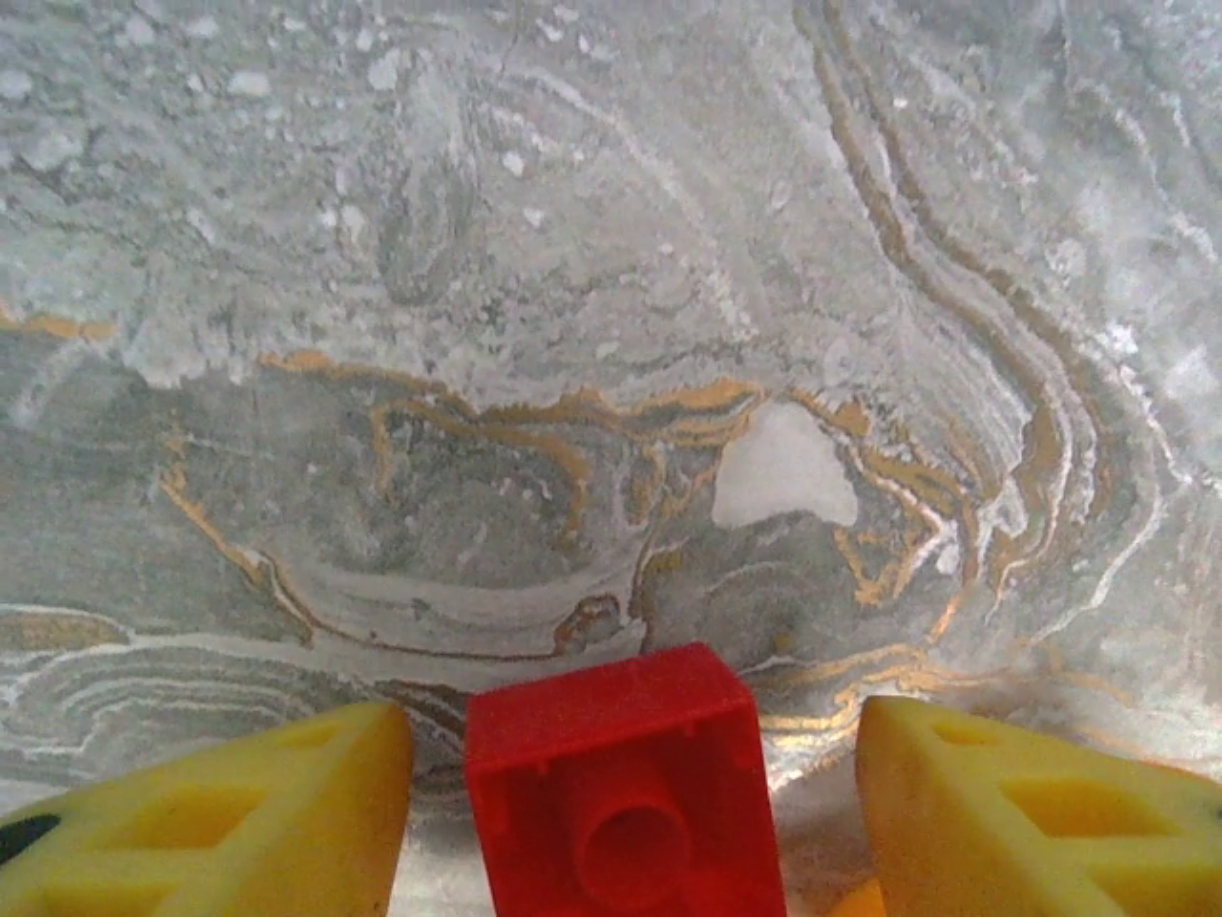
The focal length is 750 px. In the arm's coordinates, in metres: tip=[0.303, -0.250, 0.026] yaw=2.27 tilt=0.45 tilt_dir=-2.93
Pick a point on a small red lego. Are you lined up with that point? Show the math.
Small red lego: at (621, 791)
Going straight down, the gripper lands at: (630, 741)
Gap right in the image ≈ -0.003 m
Gap up in the image ≈ -0.001 m
Image right, in the arm's axes = (cos(yaw), sin(yaw)) = (cos(2.27), sin(2.27)) = (-0.644, 0.765)
Image up, in the arm's axes = (-sin(yaw), cos(yaw)) = (-0.765, -0.644)
Move = gap right × image right + gap up × image up = -0.003 × (-0.644, 0.765) + (-0.001) × (-0.765, -0.644) = (0.003, -0.002) m
New position = tip + move = (0.303, -0.250) + (0.003, -0.002) = (0.306, -0.252) m
Distance to move = √(0.003² + (-0.002)²) = 0.004 m
Lined up (within 0.02 m)? 0.004 < 0.02, so yes
